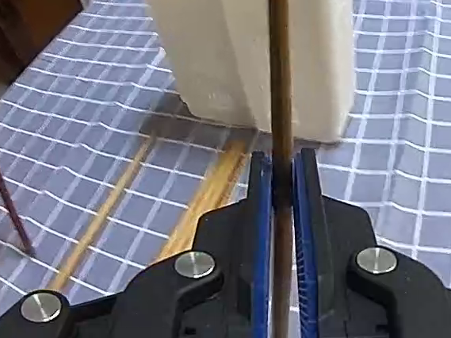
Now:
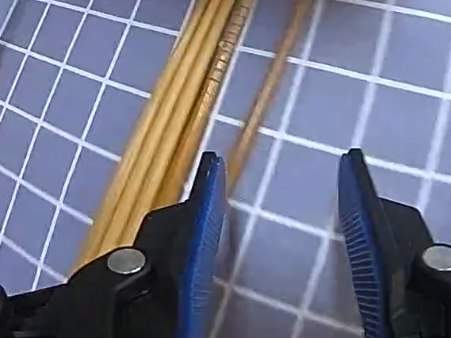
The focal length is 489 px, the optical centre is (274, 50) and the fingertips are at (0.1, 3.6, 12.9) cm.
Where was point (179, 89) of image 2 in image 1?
[204, 204]
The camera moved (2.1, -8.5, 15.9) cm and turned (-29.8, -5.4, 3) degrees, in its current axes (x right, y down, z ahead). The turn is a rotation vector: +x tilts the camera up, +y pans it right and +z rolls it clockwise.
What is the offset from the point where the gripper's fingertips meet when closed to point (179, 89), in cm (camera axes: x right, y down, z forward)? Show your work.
In image 1: (204, 204)
Lens distortion: small
Corrected for the turn = (204, 204) rotated by (29.8, 5.4, -3) degrees = (254, -55)
Shift in y = -55 − 89 = -144 px
Pixels from centre = -55 − 50 = -105 px
Depth = (focal length × move down − pixels from centre × move ahead) ÷ shift = (489 × (-8.5) − (-105) × 15.9) ÷ (-144) = (-4156.5 − (-1669.5)) ÷ (-144) = -2487 ÷ (-144) = 17.3 cm
Right of the camera = (x − centre x) × depth ÷ focal length = (179 − 274) × 17.3 ÷ 489 = -3.4 cm
Down from the camera = (y − centre y) × depth ÷ focal length = (89 − 50) × 17.3 ÷ 489 = 1.4 cm
Offset = (right, down, depth) − fingertips = (-3.4, 1.4, 17.3) − (0.1, 3.6, 12.9) = (-3.5, -2.2, 4.4) cm
Is that point where the fingertips would close? no
